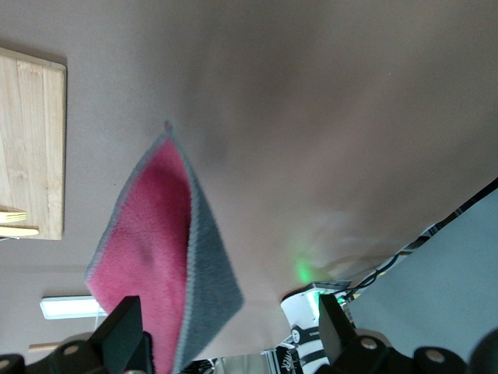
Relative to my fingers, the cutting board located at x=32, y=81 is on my left.
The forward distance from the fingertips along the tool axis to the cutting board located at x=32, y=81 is 18 cm.
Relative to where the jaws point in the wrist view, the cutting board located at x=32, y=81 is 16 cm up.
